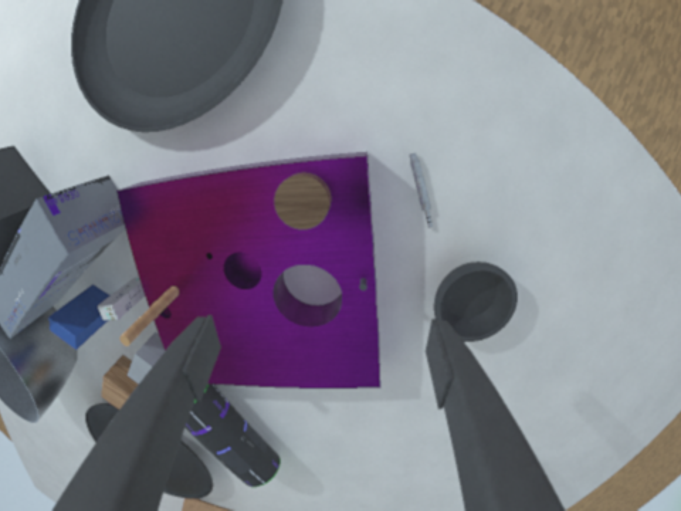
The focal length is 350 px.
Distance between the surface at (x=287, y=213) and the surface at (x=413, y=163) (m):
0.089 m
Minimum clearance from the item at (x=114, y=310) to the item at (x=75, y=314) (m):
0.033 m
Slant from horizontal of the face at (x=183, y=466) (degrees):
0 deg
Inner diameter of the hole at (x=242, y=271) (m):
0.029 m
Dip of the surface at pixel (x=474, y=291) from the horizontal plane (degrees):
0 deg
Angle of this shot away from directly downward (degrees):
22 deg
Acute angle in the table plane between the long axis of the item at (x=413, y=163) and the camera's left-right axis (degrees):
73 deg
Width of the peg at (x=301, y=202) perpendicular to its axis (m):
0.033 m
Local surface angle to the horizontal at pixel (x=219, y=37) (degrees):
0 deg
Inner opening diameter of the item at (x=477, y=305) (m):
0.056 m
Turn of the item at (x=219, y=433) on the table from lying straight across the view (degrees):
62 deg
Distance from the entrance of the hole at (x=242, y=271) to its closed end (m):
0.018 m
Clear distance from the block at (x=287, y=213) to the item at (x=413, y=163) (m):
0.028 m
